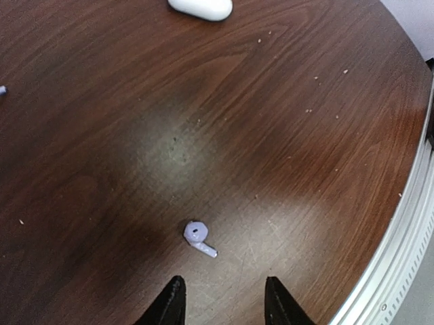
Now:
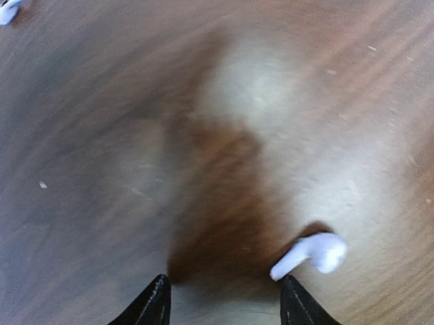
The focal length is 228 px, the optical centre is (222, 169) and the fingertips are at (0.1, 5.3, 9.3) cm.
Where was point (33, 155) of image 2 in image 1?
[14, 202]
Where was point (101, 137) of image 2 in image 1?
[60, 187]
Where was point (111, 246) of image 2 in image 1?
[70, 253]
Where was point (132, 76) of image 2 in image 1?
[75, 154]
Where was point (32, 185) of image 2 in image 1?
[12, 223]
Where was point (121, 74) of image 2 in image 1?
[68, 153]
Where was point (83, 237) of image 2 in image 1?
[50, 253]
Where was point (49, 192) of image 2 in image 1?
[25, 226]
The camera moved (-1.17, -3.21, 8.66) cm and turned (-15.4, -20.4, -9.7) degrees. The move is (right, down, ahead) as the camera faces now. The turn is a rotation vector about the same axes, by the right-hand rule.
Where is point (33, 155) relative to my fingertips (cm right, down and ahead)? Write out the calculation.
Match in image 1: (14, 202)
Lens distortion: too large to triangulate
Depth by eye: about 9.4 cm
Right of the camera: about -10.2 cm
Down from the camera: about -0.8 cm
Offset = (right, down, depth) - fingertips = (-10.2, -0.8, 9.4) - (0.1, 5.3, 9.3) = (-10.3, -6.1, 0.1) cm
Between the fingers? no
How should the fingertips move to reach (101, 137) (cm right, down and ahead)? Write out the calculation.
Match in image 1: (60, 187)
Lens distortion: too large to triangulate
Depth by eye: about 8.9 cm
Right of the camera: about -5.3 cm
Down from the camera: about -1.4 cm
Offset = (right, down, depth) - fingertips = (-5.3, -1.4, 8.9) - (0.1, 5.3, 9.3) = (-5.4, -6.7, -0.4) cm
Between the fingers? no
